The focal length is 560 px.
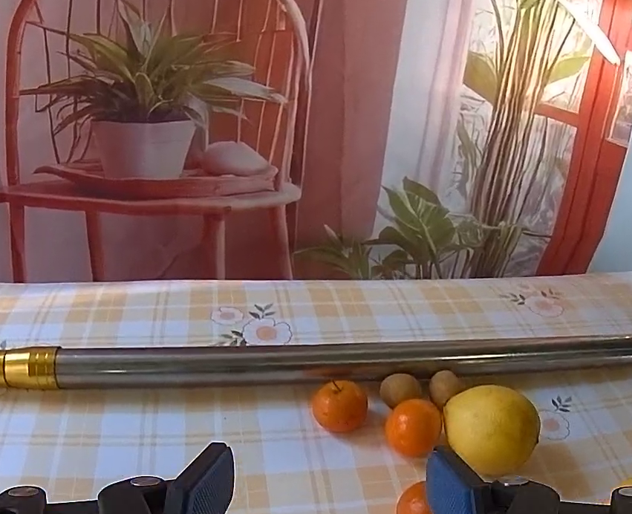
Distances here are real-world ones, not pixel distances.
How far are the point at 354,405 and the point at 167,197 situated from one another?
0.501 meters

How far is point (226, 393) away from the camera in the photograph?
1.207ft

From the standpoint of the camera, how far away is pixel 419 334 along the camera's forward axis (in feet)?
1.463

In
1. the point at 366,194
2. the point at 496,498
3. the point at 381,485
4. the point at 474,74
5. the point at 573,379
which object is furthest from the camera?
the point at 366,194

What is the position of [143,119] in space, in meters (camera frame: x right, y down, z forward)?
(-0.223, -0.183, 0.688)

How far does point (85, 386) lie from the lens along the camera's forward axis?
35.2cm

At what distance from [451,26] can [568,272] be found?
0.443m

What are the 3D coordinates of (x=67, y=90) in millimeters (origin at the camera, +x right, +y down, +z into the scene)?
(-322, -223, 653)

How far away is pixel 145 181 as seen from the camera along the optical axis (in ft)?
2.406

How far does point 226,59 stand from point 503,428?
55.1 cm

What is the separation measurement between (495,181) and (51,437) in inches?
26.28

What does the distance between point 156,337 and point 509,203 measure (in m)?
0.573

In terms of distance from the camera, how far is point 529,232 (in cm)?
81.1

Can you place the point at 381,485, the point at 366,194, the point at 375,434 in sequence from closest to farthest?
the point at 381,485 < the point at 375,434 < the point at 366,194

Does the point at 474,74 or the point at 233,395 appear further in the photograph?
the point at 474,74

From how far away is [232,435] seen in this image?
0.335 m

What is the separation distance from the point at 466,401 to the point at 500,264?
0.559 metres

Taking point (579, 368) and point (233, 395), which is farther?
point (579, 368)

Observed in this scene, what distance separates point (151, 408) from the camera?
0.348m

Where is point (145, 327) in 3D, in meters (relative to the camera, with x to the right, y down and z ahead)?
(-0.135, 0.054, 0.425)

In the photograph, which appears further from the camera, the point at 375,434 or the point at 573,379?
the point at 573,379

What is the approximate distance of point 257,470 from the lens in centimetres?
31.3

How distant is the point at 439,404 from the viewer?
0.360m
